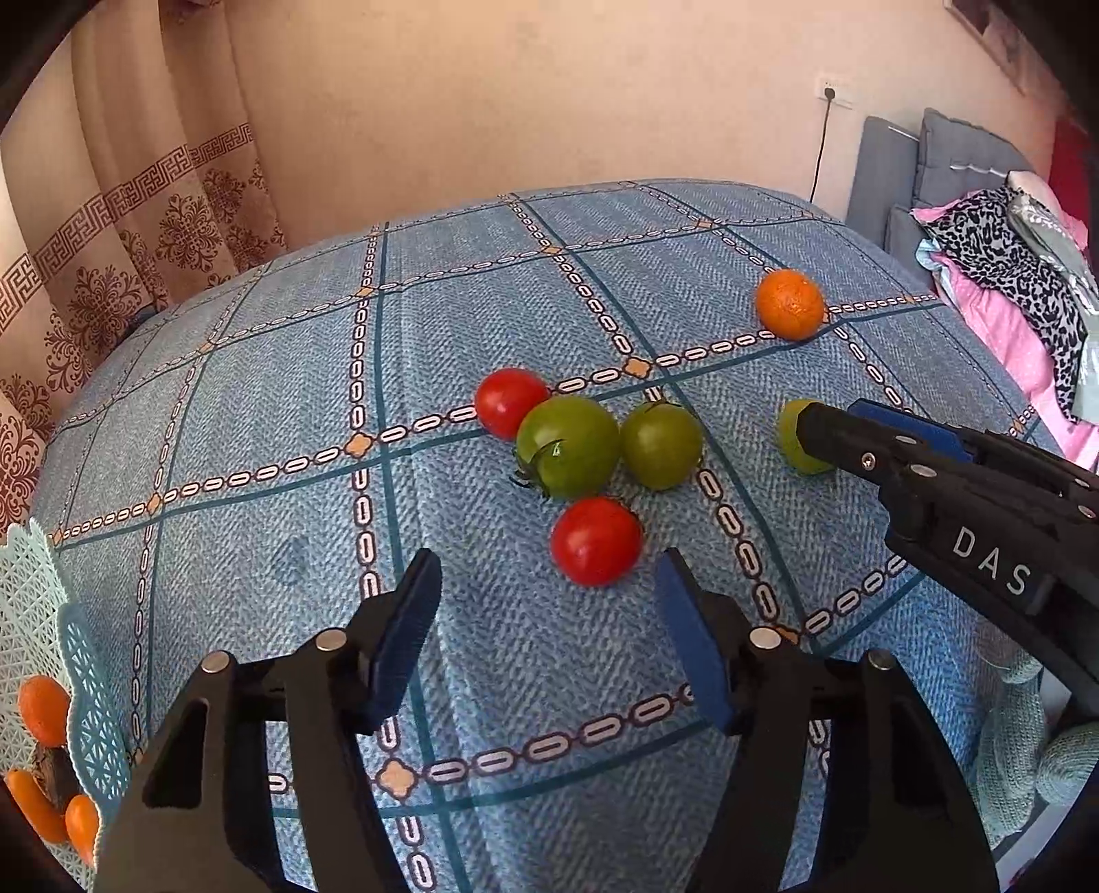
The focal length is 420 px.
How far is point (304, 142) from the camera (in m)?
0.629
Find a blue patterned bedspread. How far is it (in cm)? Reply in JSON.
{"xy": [253, 466], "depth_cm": 16.0}
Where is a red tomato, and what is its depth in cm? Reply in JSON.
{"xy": [597, 538], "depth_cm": 11.6}
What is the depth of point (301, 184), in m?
0.703
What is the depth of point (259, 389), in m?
0.189
